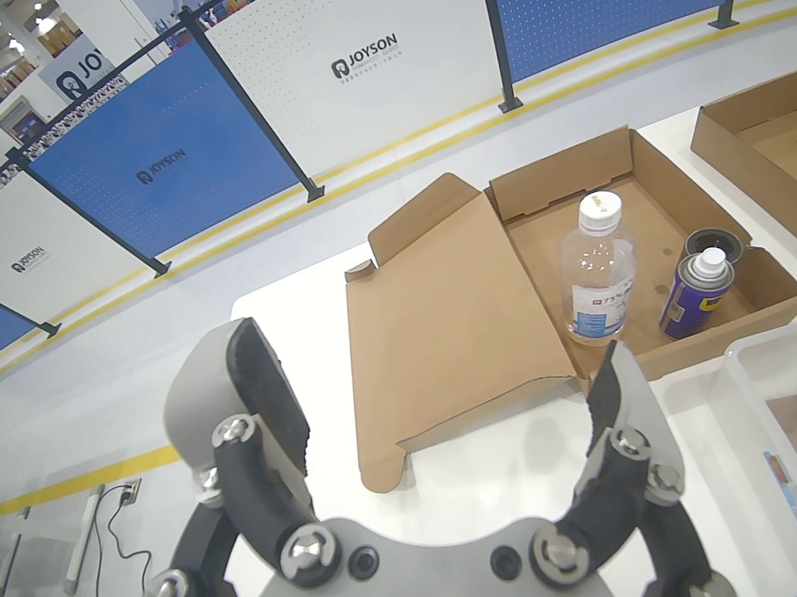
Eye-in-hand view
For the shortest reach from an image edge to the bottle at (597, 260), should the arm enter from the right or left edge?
Right
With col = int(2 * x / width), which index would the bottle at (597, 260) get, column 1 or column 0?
Column 1
